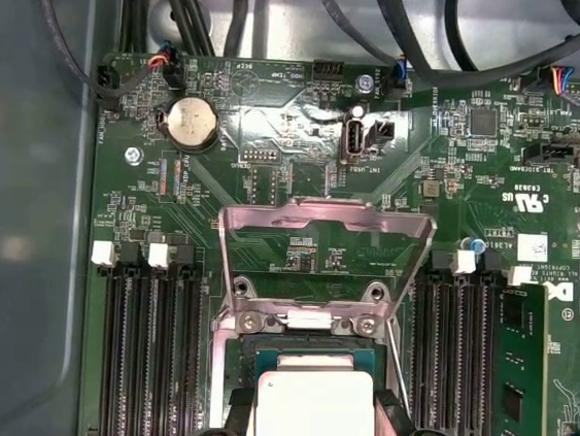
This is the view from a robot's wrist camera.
Measured from the camera, the surface at [177, 98] is 166 mm away.
Of the surface at [181, 62] and the surface at [14, 2], the lower depth value goes to the surface at [14, 2].
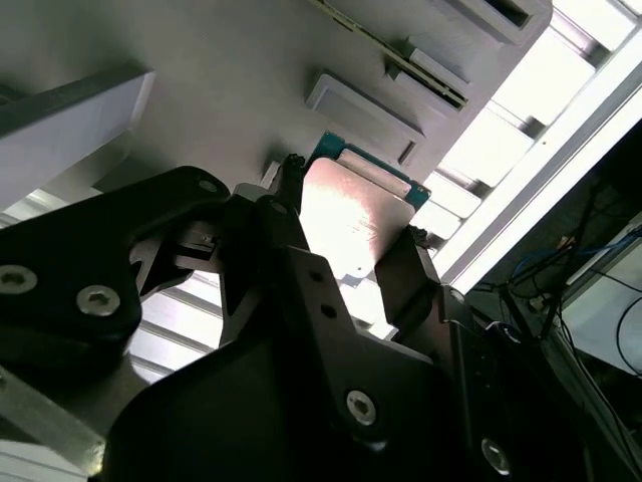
Measured from the camera, the surface at [225, 58] is 181 mm away.
Of the surface at [496, 313] and the surface at [492, 452], the lower depth value goes to the surface at [492, 452].
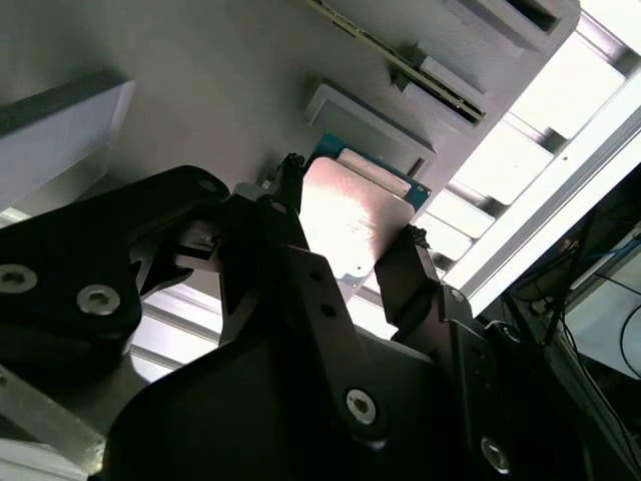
Measured from the camera, the surface at [416, 405] is 76 mm away.
Of the surface at [343, 236] and the surface at [236, 162], the lower depth value goes to the surface at [343, 236].
